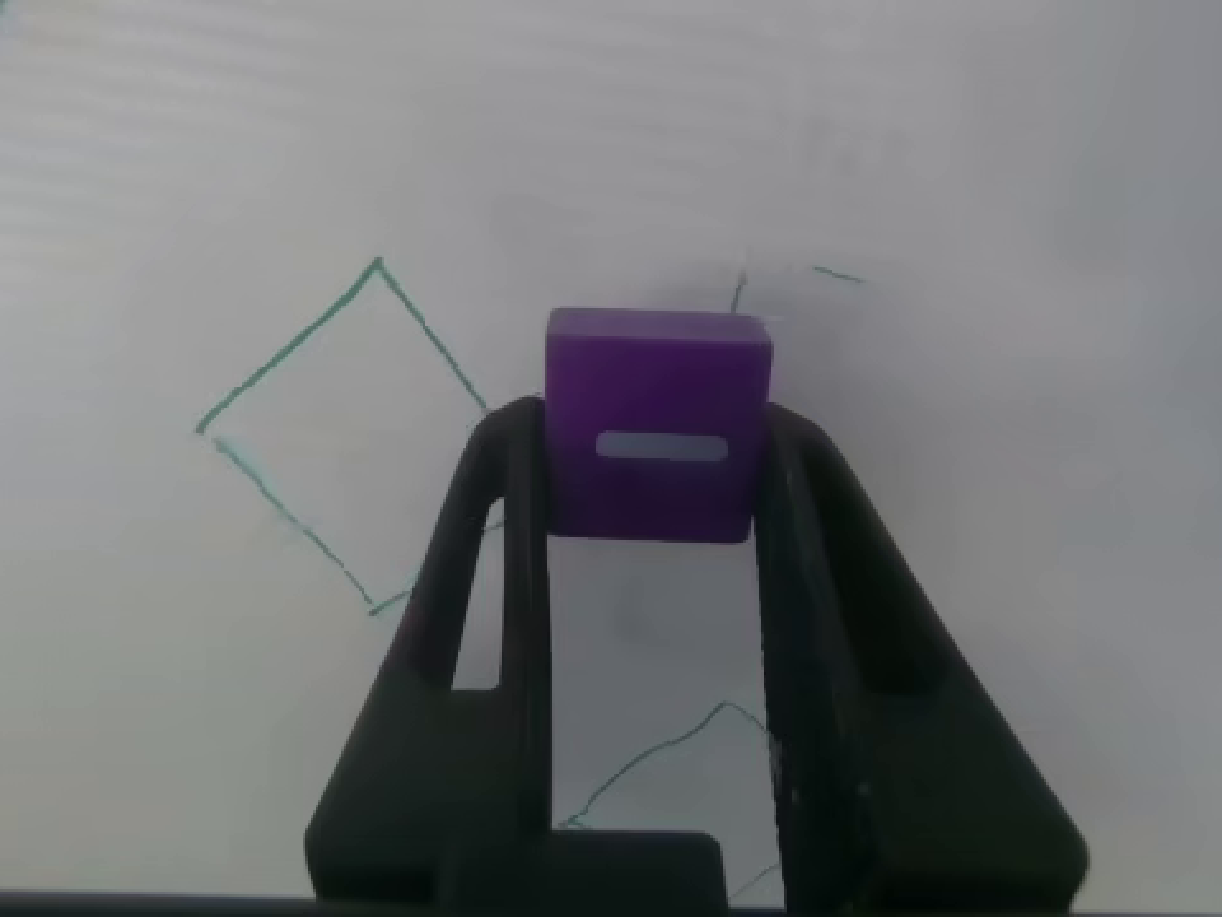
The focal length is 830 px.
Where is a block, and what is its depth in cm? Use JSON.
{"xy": [653, 373], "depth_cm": 10.8}
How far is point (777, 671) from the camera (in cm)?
9.6
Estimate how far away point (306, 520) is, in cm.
15.4
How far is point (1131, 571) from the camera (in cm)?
16.1
